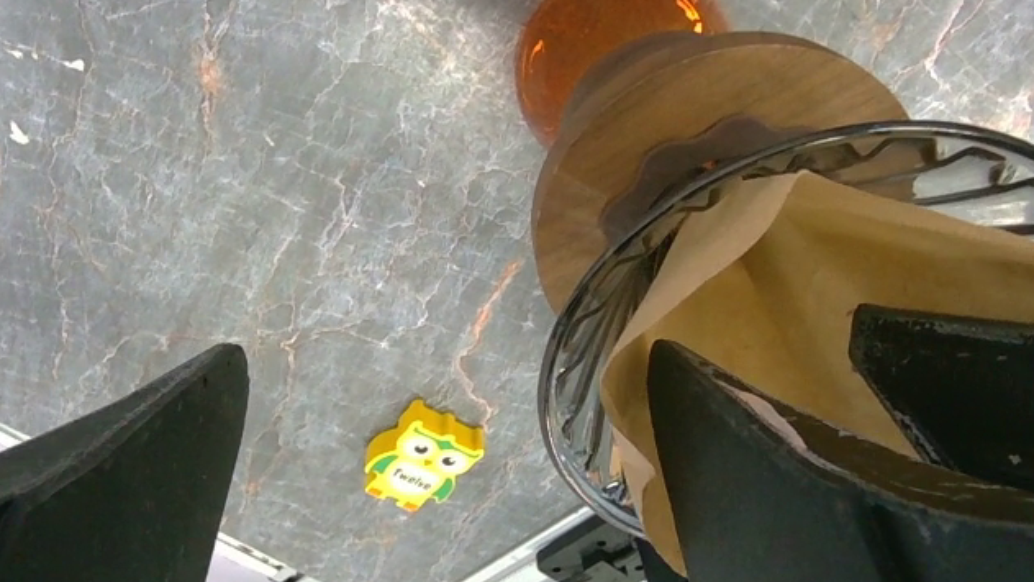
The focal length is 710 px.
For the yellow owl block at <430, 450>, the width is 5.1 cm.
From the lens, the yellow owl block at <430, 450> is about 40.8 cm away.
